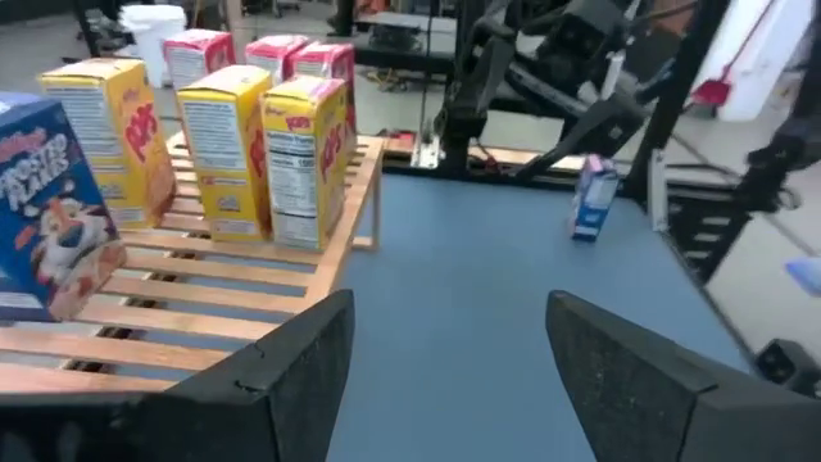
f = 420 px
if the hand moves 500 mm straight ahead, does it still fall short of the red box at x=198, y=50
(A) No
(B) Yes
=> A
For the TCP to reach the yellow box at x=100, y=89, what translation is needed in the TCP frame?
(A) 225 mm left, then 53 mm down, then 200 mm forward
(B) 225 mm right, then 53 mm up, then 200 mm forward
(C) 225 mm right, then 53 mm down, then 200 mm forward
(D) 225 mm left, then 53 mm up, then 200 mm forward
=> D
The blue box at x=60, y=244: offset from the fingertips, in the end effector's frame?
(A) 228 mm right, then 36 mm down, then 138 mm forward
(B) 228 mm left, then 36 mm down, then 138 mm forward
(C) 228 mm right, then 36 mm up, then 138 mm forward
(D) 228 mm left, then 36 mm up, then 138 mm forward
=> B
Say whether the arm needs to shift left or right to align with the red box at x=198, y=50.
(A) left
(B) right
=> A
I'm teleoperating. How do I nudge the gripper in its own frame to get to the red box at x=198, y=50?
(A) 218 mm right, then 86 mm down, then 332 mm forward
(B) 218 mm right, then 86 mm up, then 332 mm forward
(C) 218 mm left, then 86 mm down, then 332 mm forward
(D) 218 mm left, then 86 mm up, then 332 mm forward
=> D
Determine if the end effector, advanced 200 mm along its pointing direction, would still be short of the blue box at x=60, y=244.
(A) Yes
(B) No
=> B
